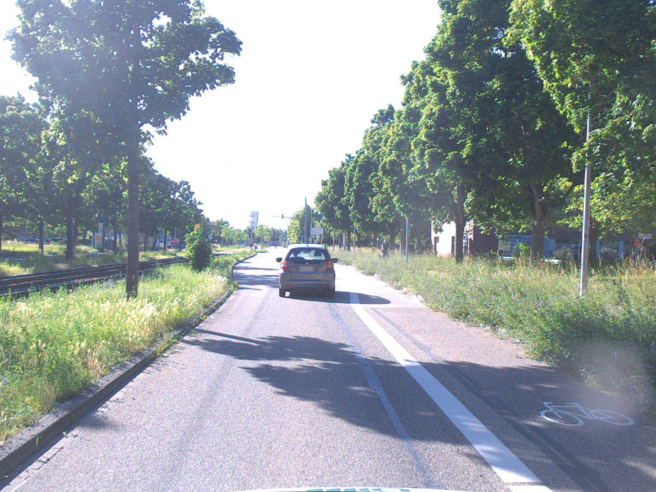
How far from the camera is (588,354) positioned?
766 centimetres

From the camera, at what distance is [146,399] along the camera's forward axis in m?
6.41

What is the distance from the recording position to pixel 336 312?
14926mm

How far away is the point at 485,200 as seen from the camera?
91.1 ft

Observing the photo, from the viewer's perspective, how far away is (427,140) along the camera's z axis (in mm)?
25374

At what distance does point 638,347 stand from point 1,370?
601cm

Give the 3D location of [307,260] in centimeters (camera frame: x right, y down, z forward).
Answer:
(-58, 39, 1853)

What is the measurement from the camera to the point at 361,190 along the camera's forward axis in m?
60.1

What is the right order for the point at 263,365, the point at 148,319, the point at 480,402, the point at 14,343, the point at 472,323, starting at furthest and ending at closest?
the point at 472,323 → the point at 148,319 → the point at 263,365 → the point at 14,343 → the point at 480,402

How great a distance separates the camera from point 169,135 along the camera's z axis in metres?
13.8

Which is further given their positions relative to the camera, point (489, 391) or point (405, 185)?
point (405, 185)

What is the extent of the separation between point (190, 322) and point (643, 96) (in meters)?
10.1

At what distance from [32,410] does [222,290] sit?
13.9 m

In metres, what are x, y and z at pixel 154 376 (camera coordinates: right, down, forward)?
(-1.96, 1.41, 7.49)

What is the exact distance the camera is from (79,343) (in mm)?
7024

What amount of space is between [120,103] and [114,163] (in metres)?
1.69

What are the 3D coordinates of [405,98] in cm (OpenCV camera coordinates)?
(430, -780, 3670)

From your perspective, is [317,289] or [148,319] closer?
[148,319]

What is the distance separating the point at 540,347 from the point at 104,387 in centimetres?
584

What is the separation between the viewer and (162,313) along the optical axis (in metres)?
11.2

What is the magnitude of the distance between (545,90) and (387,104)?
43.3 metres

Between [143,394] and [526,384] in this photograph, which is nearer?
[143,394]

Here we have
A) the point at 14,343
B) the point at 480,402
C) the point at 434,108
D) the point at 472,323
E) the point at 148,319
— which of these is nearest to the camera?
the point at 480,402
